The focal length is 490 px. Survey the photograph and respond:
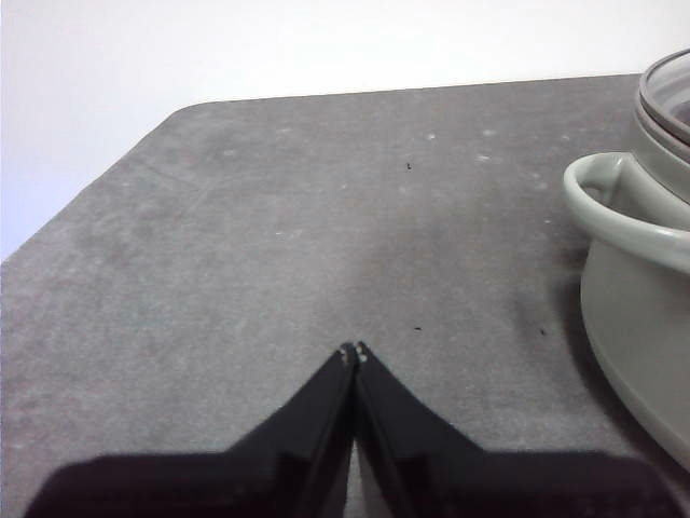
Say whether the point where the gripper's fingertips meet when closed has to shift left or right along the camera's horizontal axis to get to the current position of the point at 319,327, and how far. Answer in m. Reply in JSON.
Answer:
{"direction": "left", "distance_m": 0.022}

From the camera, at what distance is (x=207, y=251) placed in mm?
400

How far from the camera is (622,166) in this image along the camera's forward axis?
20.1cm

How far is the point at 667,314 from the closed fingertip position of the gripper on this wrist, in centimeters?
12.6

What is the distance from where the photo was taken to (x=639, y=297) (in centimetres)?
19.4

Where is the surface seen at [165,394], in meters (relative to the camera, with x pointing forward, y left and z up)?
(0.277, 0.106, -0.076)

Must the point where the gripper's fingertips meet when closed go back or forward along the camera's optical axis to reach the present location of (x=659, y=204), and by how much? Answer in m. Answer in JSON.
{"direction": "forward", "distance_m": 0.055}

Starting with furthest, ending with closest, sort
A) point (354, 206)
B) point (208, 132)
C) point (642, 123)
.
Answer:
point (208, 132)
point (354, 206)
point (642, 123)

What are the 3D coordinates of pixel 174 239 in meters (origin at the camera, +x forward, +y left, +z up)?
(0.422, 0.154, 0.018)

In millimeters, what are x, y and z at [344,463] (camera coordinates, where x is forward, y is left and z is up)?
(111, 2, -46)

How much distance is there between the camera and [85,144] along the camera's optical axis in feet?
2.641

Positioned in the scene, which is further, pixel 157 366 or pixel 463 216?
pixel 463 216

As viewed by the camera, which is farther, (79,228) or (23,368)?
(79,228)

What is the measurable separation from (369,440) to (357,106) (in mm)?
653

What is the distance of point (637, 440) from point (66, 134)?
0.872m

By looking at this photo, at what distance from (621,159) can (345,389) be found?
16.3 centimetres

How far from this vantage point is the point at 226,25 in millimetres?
712

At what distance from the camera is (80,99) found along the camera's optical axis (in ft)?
2.533

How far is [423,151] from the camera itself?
0.540 m

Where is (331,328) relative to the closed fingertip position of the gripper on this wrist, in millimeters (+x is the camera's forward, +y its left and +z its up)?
(188, 15, -14)

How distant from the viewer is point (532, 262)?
352mm

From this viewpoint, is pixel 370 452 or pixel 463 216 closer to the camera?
pixel 370 452

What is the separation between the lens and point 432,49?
71.6 centimetres

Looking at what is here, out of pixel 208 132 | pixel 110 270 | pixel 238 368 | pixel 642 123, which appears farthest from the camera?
pixel 208 132

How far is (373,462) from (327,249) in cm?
30.1

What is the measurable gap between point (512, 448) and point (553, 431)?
0.077 ft

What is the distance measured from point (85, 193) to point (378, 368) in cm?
50.6
